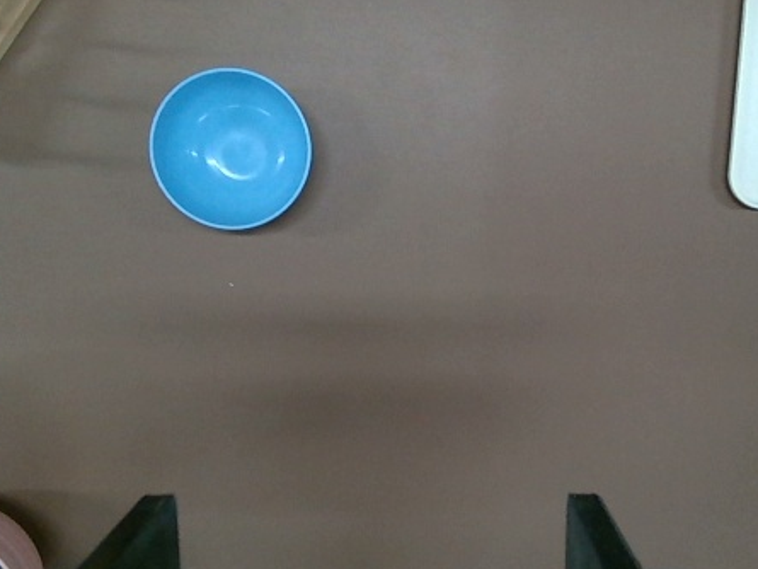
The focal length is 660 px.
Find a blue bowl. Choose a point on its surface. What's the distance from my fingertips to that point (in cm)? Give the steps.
Where the fingertips would meet: pixel (374, 509), depth ≈ 16.4 cm
Blue bowl: pixel (230, 142), depth ≈ 59.1 cm
Forward = object depth - fingertip depth = 59.1 - 16.4 = 42.7 cm
Right of the fingertips ≈ -15.6 cm
Down from the fingertips ≈ -16.8 cm
Distance = √(forward² + right² + down²) = √(42.7² + (-15.6)² + (-16.8)²) = 48.5 cm
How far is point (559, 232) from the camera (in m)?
0.63
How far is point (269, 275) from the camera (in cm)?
62.1
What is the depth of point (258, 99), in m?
0.57
